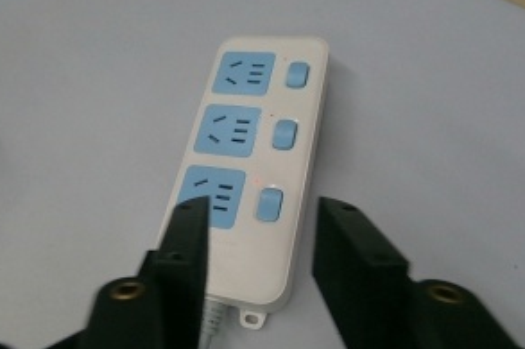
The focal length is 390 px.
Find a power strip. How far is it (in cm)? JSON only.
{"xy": [253, 126], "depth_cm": 22.1}
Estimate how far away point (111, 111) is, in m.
0.290
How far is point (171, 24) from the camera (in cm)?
31.7
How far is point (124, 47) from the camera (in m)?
0.318
